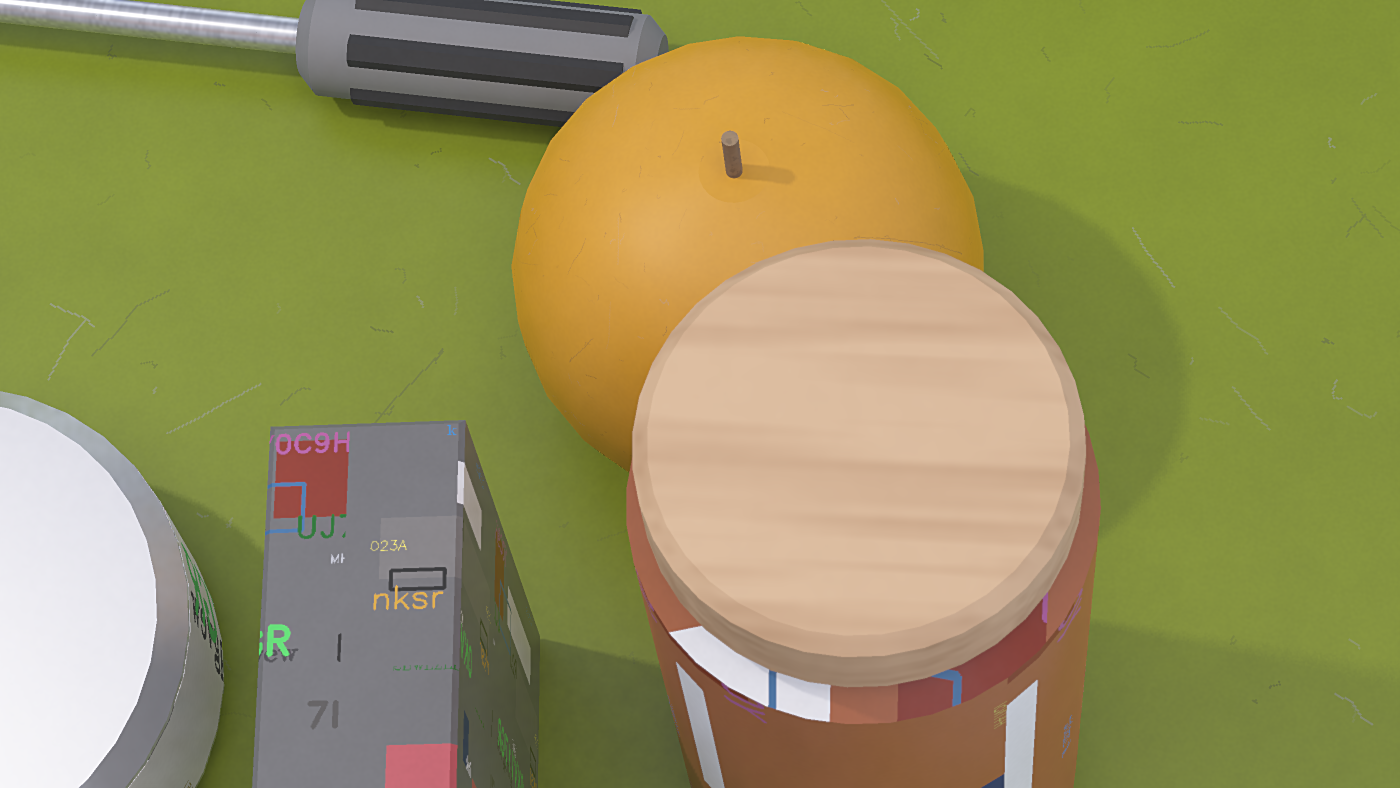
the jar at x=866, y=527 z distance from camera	15.8 inches
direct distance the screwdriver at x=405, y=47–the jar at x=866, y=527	7.5 inches
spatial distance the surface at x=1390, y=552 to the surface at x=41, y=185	9.3 inches
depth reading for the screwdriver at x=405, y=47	22.2 inches
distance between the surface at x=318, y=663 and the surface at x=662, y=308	3.2 inches
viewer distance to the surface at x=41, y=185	22.9 inches
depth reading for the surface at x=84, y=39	23.3 inches
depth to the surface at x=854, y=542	15.8 inches
